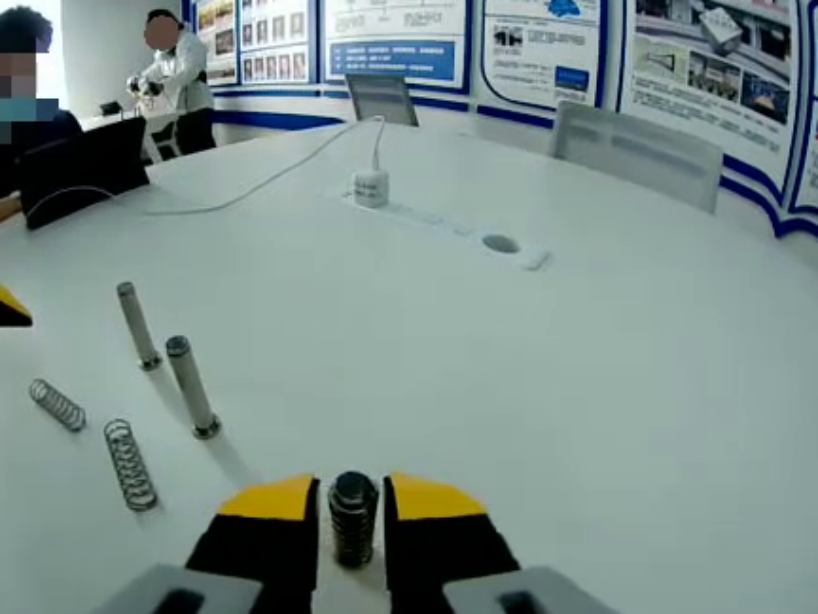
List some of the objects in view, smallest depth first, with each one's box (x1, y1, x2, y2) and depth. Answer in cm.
1. metal spring: [104, 419, 159, 512]; 14.7 cm
2. metal spring: [28, 379, 87, 432]; 18.5 cm
3. white power strip: [335, 190, 551, 271]; 38.9 cm
4. white power adapter: [352, 116, 390, 208]; 44.9 cm
5. black laptop: [19, 117, 150, 229]; 46.8 cm
6. grey mesh chair: [551, 100, 723, 214]; 60.5 cm
7. grey mesh chair: [345, 74, 418, 127]; 185.5 cm

